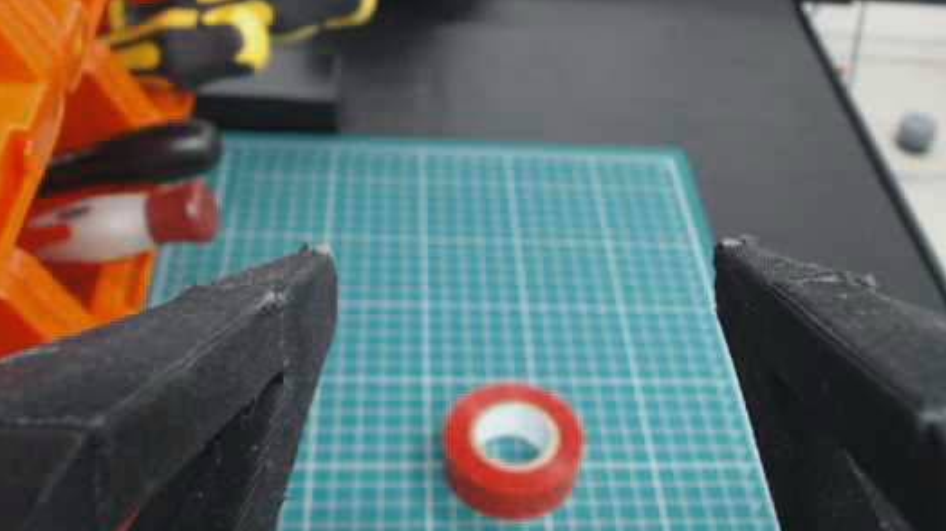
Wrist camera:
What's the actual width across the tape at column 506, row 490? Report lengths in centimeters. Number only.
5.8
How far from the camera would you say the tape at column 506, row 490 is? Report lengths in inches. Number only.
18.4
